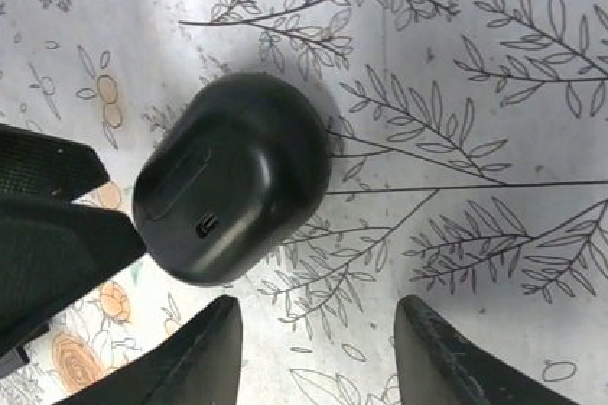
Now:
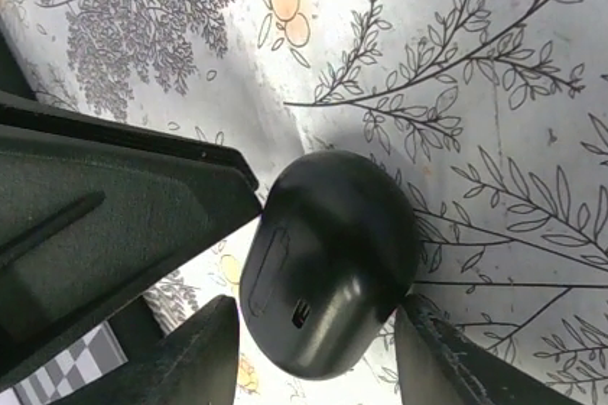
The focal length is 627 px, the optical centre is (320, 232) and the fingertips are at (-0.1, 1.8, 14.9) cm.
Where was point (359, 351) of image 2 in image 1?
[256, 258]
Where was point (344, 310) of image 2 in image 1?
[252, 223]
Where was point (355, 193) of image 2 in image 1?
[274, 115]
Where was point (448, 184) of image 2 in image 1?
[336, 99]
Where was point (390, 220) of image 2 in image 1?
[306, 140]
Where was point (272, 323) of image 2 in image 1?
[171, 230]
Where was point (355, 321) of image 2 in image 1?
[260, 232]
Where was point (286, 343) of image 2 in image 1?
[183, 251]
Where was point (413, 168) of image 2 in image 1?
[305, 85]
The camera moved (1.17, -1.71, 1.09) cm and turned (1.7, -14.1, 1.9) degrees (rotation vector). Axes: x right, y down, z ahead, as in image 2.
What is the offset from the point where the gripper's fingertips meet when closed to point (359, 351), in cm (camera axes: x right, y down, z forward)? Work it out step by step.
Same point in image 1: (256, 258)
Lens distortion: small
Without the rotation = (256, 258) rotated by (-1.7, 14.1, -1.9) degrees = (412, 276)
Disparity in y = 276 - 351 = -75 px
Pixels from centre = 276 - 232 = 44 px
Depth = (focal length · move down - pixels from centre · move ahead) / disparity = (627 · (-1.71) - 44 · 1.09) / (-75) = (-1072.17 - 47.96) / (-75) = -1120.13 / (-75) = 14.9 cm
Right of the camera = (x - centre x) · depth / focal length = (359 - 320) · 14.9 / 627 = 0.9 cm
Down from the camera = (y - centre y) · depth / focal length = (351 - 232) · 14.9 / 627 = 2.8 cm
Offset = (right, down, depth) - fingertips = (0.9, 2.8, 14.9) - (-0.1, 1.8, 14.9) = (1.0, 1.0, 0.0) cm
Between the fingers? yes
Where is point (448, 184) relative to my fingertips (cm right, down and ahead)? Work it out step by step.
Same point in image 1: (336, 99)
Lens distortion: small
Without the rotation = (336, 99) rotated by (-1.7, 14.1, -1.9) degrees = (490, 111)
Disparity in y = 111 - 184 = -73 px
Pixels from centre = 111 - 232 = -121 px
Depth = (focal length · move down - pixels from centre · move ahead) / disparity = (627 · (-1.71) - (-121) · 1.09) / (-73) = (-1072.17 - (-131.89)) / (-73) = -940.28 / (-73) = 12.9 cm
Right of the camera = (x - centre x) · depth / focal length = (448 - 320) · 12.9 / 627 = 2.6 cm
Down from the camera = (y - centre y) · depth / focal length = (184 - 232) · 12.9 / 627 = -1.0 cm
Offset = (right, down, depth) - fingertips = (2.6, -1.0, 12.9) - (-0.1, 1.8, 14.9) = (2.7, -2.8, -2.0) cm
Between the fingers? no
